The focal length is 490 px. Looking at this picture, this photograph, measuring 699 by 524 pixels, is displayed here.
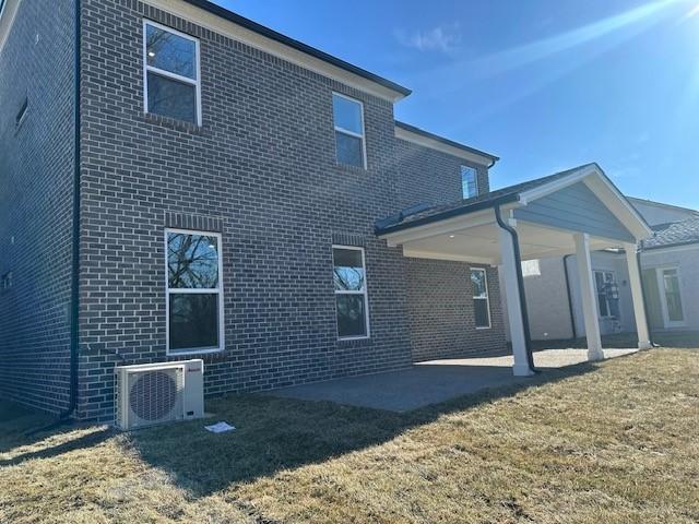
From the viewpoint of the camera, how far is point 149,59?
25.4ft

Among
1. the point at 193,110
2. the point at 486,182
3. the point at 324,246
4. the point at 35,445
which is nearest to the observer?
the point at 35,445

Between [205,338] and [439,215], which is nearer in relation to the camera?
[205,338]

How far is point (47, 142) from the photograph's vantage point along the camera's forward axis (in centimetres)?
826

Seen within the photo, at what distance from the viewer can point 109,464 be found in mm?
4383

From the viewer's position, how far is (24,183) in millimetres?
9602

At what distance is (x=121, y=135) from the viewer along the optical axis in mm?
7191

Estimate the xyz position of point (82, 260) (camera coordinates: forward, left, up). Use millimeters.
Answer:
(6523, 3586, 22)

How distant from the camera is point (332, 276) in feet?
31.8

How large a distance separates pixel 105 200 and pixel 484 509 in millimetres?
6198

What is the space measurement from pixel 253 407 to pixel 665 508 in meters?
4.80

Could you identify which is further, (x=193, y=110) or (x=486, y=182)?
(x=486, y=182)

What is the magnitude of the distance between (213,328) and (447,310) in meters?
8.01

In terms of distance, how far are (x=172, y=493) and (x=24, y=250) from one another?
7.88 meters

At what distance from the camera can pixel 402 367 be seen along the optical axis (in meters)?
10.7

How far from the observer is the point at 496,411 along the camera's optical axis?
19.0 feet

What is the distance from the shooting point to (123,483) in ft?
12.8

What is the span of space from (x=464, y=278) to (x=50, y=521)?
1285 cm

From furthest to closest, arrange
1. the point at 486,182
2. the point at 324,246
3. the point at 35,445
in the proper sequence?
the point at 486,182 > the point at 324,246 > the point at 35,445

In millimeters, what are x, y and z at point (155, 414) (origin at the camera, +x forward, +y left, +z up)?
(5820, 2323, -1825)

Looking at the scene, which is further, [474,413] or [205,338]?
[205,338]

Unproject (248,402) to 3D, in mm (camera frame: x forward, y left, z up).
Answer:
(7020, 1460, -2028)

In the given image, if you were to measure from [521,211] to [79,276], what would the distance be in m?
7.37
